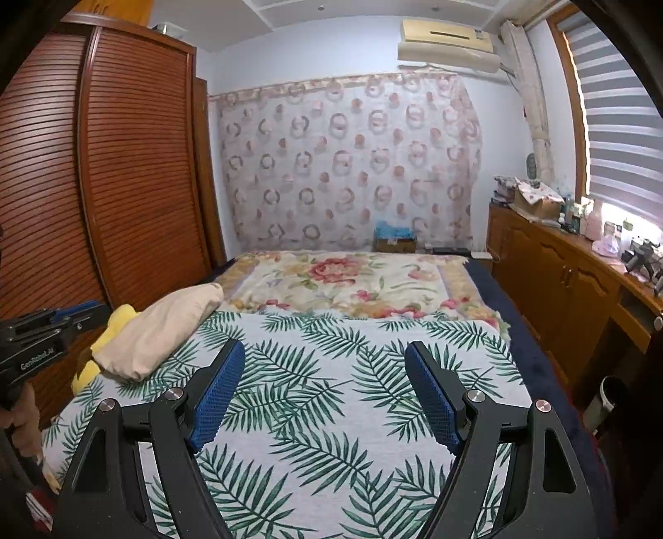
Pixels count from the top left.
Between point <223, 88> and point <451, 398>, the more distant from the lens is point <223, 88>.
Point <226, 239> sits 2.36 metres from the camera.
From where the picture was taken, point <209, 226> is about 1.37 metres away.
